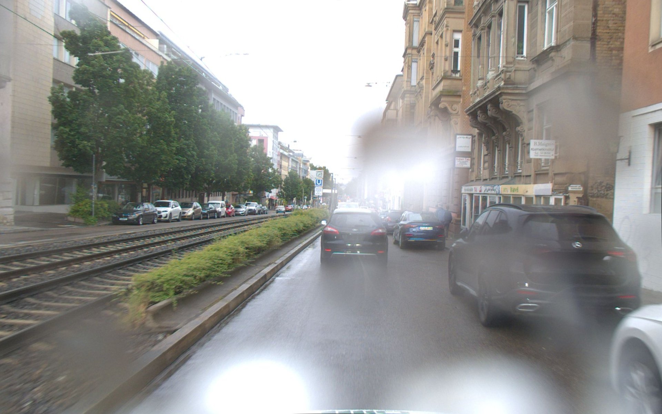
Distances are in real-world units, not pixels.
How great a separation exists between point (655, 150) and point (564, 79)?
518 centimetres

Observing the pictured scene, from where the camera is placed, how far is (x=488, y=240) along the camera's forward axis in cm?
771

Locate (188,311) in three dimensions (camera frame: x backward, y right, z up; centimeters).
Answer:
(-654, -174, -121)

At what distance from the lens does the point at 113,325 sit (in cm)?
623

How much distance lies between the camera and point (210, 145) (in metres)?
59.2

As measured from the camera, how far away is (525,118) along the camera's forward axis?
61.3 feet

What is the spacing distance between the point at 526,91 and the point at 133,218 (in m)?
26.4

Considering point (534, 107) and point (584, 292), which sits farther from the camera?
point (534, 107)

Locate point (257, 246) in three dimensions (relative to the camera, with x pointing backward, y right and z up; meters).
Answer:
(-14.00, -1.99, -1.03)

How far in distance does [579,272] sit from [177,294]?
477 cm

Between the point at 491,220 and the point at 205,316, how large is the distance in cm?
442

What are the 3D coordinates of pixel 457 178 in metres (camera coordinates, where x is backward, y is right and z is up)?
(-30.53, 6.64, 1.30)

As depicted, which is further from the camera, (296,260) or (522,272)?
(296,260)

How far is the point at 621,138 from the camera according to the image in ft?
38.4

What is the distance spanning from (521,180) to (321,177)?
36633 millimetres

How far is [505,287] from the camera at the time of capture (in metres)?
6.80

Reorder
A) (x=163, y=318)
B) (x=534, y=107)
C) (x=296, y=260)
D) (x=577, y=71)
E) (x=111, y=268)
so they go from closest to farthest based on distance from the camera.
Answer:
(x=163, y=318)
(x=111, y=268)
(x=296, y=260)
(x=577, y=71)
(x=534, y=107)

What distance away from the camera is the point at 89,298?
8046 mm

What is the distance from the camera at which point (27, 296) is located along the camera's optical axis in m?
8.66

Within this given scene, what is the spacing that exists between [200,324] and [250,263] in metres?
5.49

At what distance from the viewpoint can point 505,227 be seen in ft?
23.6

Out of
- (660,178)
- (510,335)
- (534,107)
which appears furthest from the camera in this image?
(534,107)

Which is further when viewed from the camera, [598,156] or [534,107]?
[534,107]
